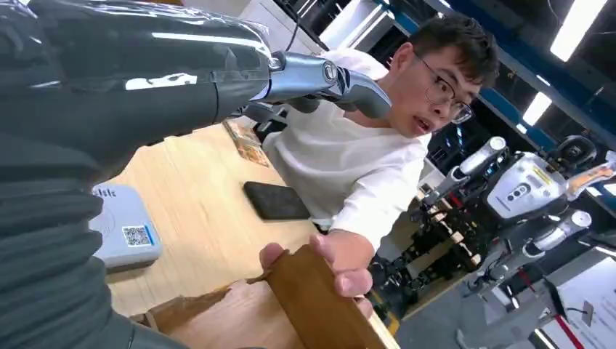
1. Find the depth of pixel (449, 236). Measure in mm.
2026mm
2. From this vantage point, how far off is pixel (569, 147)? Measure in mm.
1783mm
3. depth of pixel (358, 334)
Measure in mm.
243mm
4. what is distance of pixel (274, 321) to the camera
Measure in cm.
26.1cm
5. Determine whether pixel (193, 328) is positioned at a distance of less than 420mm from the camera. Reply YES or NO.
YES
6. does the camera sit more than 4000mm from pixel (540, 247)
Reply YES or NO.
NO
